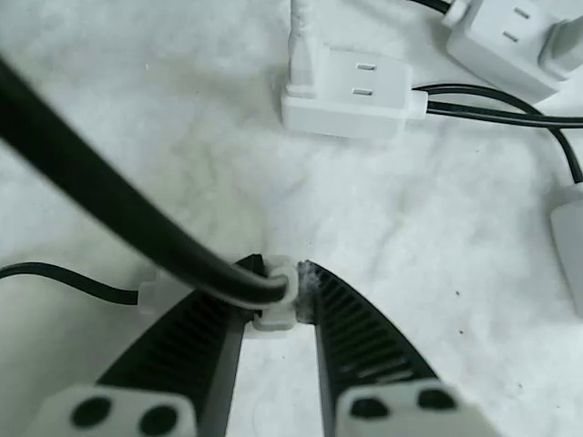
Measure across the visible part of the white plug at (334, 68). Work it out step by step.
True size ≈ 4.7 cm
Edge pixels: (289, 64), (411, 77)
Size in the image = sqrt((411 - 289)^2 + (77 - 64)^2) = 123 px
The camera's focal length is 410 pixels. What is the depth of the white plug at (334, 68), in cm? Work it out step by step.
Depth = focal length * true size / size in the image = 410 * 4.7 / 123 = 15.7 cm
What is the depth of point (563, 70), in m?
0.16
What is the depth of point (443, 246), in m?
0.17
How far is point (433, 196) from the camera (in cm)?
17.2
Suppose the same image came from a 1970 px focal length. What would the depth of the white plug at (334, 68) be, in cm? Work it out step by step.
Depth = focal length * true size / size in the image = 1970 * 4.7 / 123 = 75.3 cm
